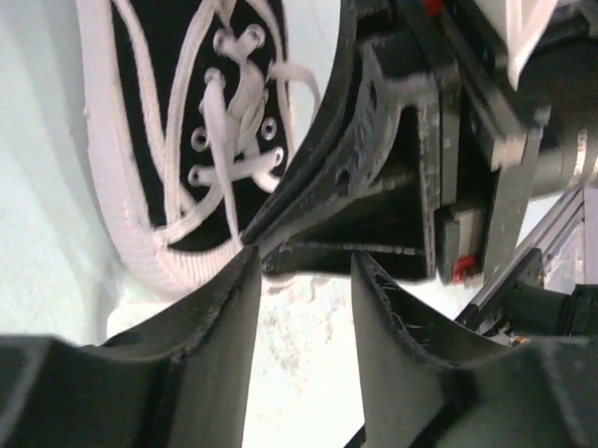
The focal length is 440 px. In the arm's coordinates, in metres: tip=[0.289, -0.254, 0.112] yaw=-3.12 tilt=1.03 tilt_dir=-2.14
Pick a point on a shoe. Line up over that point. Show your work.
Shoe: pixel (190, 74)
Spot straight below the gripper: (205, 236)
Error right in the image ≈ -0.018 m
Error up in the image ≈ 0.066 m
Image right, in the arm's axes = (cos(yaw), sin(yaw)) = (cos(-3.12), sin(-3.12)) = (-1.000, -0.022)
Image up, in the arm's axes = (-sin(yaw), cos(yaw)) = (0.022, -1.000)
Move = error right × image right + error up × image up = -0.018 × (-1.000, -0.022) + 0.066 × (0.022, -1.000) = (0.019, -0.066) m
New position = tip + move = (0.289, -0.254) + (0.019, -0.066) = (0.308, -0.320) m
Distance to move = √(0.019² + (-0.066)²) = 0.069 m
Lined up before moving (within 0.02 m)? 0.069 ≥ 0.02, so no
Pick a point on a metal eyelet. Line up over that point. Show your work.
Metal eyelet: pixel (199, 134)
Spot straight below the gripper: (205, 236)
Error right in the image ≈ -0.008 m
Error up in the image ≈ 0.045 m
Image right, in the arm's axes = (cos(yaw), sin(yaw)) = (cos(-3.12), sin(-3.12)) = (-1.000, -0.022)
Image up, in the arm's axes = (-sin(yaw), cos(yaw)) = (0.022, -1.000)
Move = error right × image right + error up × image up = -0.008 × (-1.000, -0.022) + 0.045 × (0.022, -1.000) = (0.009, -0.045) m
New position = tip + move = (0.289, -0.254) + (0.009, -0.045) = (0.298, -0.299) m
Distance to move = √(0.009² + (-0.045)²) = 0.046 m
Lined up before moving (within 0.02 m)? 0.046 ≥ 0.02, so no
